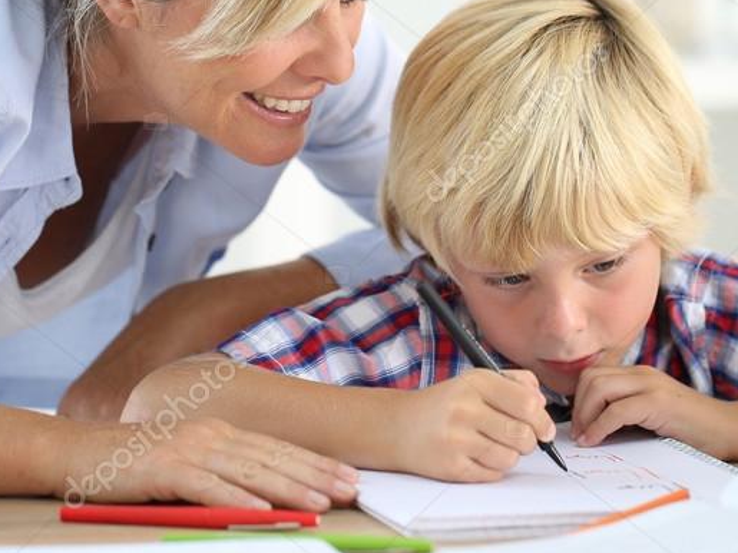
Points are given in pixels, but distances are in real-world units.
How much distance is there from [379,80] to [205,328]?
1.15ft

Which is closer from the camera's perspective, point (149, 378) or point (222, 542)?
point (222, 542)

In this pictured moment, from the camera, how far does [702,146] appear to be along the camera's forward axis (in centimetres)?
145

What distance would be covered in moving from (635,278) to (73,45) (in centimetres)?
55

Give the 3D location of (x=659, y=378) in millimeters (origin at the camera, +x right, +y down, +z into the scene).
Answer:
(225, 79, 1236)

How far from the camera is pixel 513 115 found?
52.7 inches

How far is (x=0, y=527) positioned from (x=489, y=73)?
59 centimetres

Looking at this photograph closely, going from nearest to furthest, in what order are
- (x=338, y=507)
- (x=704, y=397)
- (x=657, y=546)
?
1. (x=657, y=546)
2. (x=338, y=507)
3. (x=704, y=397)

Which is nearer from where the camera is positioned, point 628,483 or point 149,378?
point 628,483

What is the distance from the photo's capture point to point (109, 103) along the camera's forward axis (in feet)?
5.14

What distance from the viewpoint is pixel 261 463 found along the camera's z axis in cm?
104

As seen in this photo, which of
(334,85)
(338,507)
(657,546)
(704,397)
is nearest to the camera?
(657,546)

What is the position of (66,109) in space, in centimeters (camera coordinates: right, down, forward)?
(-27, -15, 146)

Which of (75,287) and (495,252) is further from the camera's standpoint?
(75,287)

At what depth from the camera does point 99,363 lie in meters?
1.60

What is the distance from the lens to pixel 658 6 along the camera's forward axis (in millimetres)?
3135

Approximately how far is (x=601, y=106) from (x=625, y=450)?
330mm

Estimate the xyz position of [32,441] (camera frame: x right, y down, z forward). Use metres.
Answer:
(-0.22, 0.11, 1.07)

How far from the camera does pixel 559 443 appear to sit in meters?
1.22

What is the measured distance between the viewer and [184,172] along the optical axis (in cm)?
167

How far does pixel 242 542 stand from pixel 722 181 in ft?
7.94

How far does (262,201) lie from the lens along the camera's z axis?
1753 millimetres

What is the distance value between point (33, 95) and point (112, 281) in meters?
0.47
